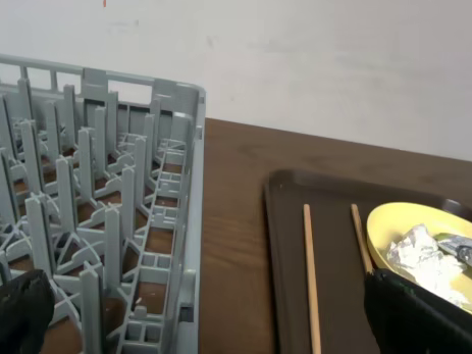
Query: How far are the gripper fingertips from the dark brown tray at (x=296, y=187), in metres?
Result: 0.372 m.
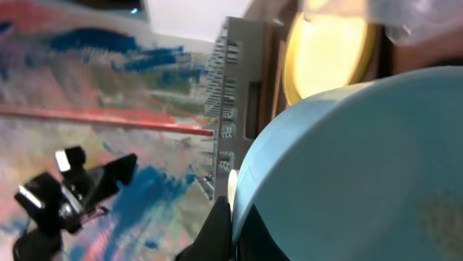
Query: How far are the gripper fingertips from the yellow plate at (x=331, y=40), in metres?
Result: 0.301 m.
